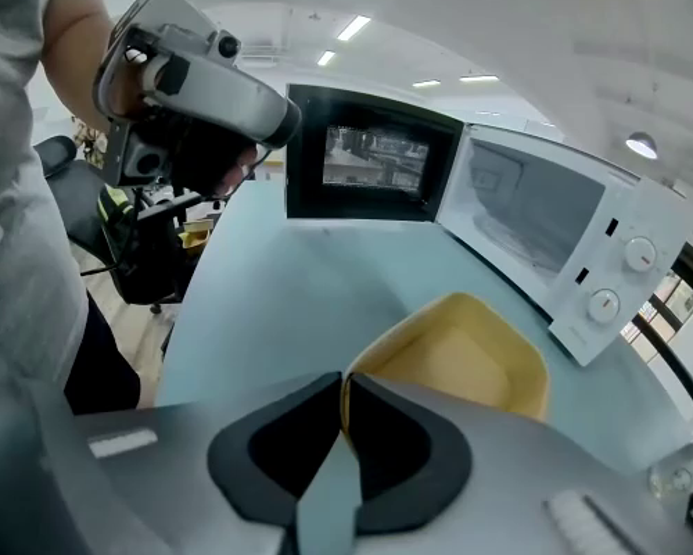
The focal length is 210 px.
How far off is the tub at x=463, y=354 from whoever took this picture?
168 millimeters
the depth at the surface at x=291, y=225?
439 millimeters
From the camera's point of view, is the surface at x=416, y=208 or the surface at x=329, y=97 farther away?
The surface at x=416, y=208
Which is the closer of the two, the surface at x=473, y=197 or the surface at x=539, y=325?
The surface at x=539, y=325
